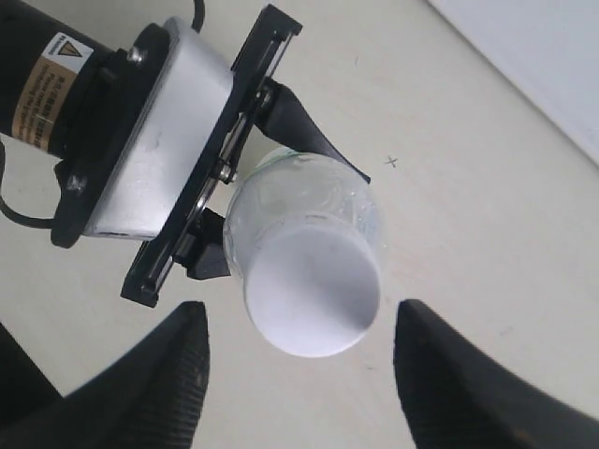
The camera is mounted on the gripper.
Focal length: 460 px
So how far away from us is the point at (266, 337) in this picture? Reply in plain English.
Close to 0.131 m.
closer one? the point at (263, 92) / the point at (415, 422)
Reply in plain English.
The point at (415, 422), I think.
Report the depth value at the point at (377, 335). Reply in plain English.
I'd say 0.354 m.
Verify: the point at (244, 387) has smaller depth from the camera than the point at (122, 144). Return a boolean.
False
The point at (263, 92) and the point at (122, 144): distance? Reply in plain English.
~0.094 m
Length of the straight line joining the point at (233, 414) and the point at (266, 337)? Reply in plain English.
The distance is about 0.267 m.
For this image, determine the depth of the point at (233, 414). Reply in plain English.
It's about 0.363 m away.
